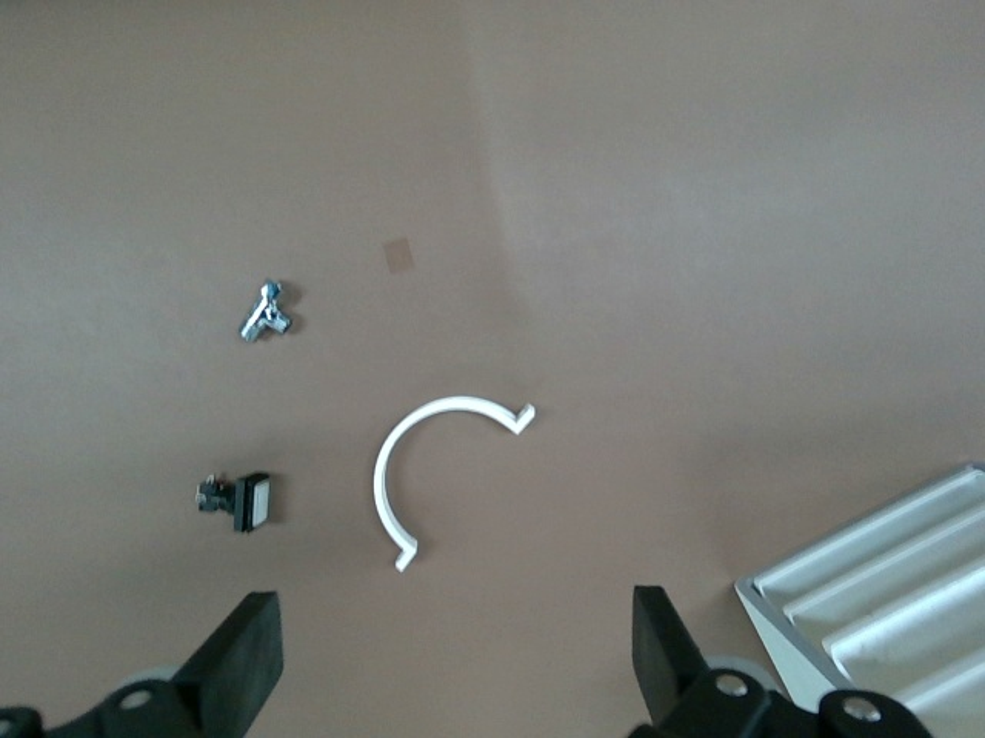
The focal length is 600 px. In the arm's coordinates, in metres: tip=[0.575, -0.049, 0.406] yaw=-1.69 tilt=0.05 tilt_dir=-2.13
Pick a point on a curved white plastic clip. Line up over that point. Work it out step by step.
Curved white plastic clip: pixel (477, 406)
Going straight down, the gripper lands at: (469, 395)
Gap right in the image ≈ 0.008 m
Gap up in the image ≈ -0.009 m
Image right, in the arm's axes = (cos(yaw), sin(yaw)) = (cos(-1.69), sin(-1.69)) = (-0.119, -0.993)
Image up, in the arm's axes = (-sin(yaw), cos(yaw)) = (0.993, -0.119)
Move = gap right × image right + gap up × image up = 0.008 × (-0.119, -0.993) + (-0.009) × (0.993, -0.119) = (-0.010, -0.007) m
Goal = tip + move = (0.575, -0.049) + (-0.010, -0.007) = (0.565, -0.056) m
Distance to move = √((-0.010)² + (-0.007)²) = 0.012 m
Already lined up (within 0.02 m)? 0.012 < 0.02, so yes
